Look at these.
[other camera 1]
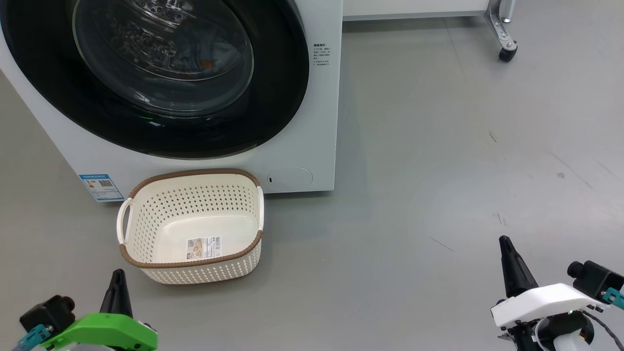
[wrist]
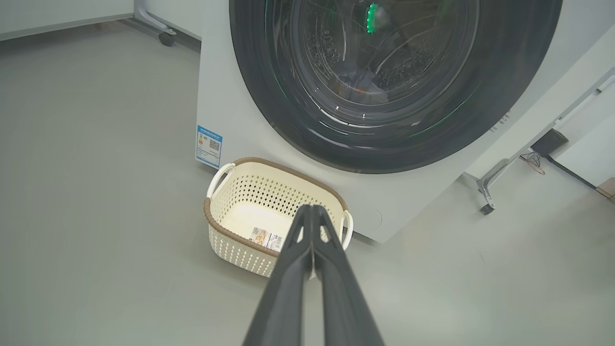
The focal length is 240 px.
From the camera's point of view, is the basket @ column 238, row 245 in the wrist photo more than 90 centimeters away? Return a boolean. False
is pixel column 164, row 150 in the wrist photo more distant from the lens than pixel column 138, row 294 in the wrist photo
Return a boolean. True
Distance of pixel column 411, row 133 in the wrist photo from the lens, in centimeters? 42.7 centimeters.
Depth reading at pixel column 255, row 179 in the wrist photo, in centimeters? 59.0 centimeters.
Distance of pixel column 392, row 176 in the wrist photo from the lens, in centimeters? 53.2 centimeters.
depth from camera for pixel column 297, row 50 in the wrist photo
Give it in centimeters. 42.4 centimeters.
